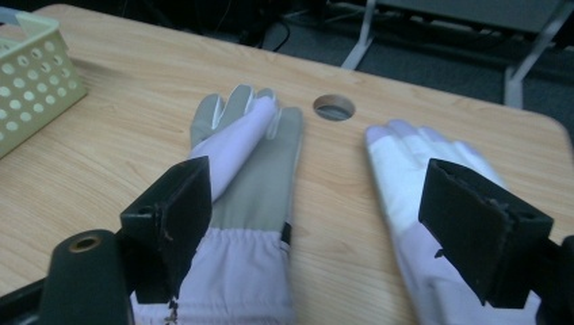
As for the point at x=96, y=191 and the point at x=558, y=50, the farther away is the point at x=558, y=50.
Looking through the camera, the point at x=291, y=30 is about 1.78 meters away.
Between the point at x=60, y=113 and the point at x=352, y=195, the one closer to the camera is the point at x=352, y=195.
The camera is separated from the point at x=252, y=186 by 0.24 meters.
